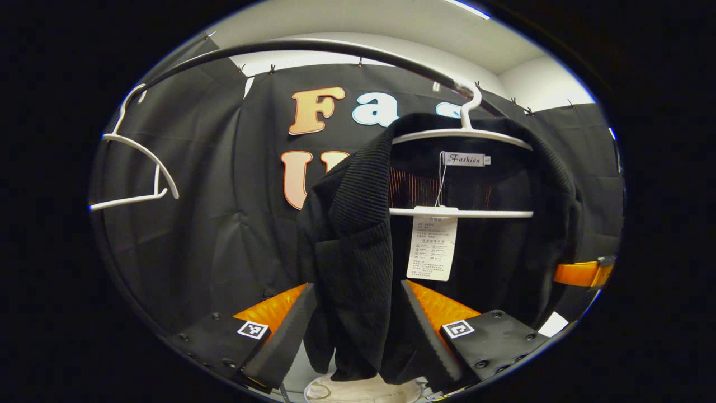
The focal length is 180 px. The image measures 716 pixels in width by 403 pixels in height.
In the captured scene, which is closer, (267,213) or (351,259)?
(351,259)

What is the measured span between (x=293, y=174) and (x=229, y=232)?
1.664ft

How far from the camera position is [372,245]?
5.84 inches

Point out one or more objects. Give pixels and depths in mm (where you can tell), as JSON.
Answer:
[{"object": "empty white hanger", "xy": [140, 168]}, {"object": "hamper", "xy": [363, 390]}, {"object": "black rail", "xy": [335, 47]}, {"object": "paper tag", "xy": [429, 246], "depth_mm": 174}, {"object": "black knit cardigan", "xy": [358, 235], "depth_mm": 153}]

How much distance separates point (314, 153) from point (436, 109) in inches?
28.55

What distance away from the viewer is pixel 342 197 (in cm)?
16.4

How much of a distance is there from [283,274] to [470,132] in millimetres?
1184

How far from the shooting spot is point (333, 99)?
822mm

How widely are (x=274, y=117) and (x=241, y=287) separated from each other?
1.136m

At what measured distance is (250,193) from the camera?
86.6cm

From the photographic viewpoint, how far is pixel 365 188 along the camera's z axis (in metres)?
0.150

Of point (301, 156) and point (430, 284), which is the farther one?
point (301, 156)

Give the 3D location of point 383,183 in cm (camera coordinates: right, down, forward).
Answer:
(2.1, -2.1, 14.7)

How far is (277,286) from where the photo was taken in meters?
0.981

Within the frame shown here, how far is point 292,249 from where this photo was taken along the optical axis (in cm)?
93.6

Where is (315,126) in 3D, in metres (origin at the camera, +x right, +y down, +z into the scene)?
(-0.221, -0.459, 0.826)

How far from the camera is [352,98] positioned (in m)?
0.820

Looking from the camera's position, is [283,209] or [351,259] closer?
[351,259]
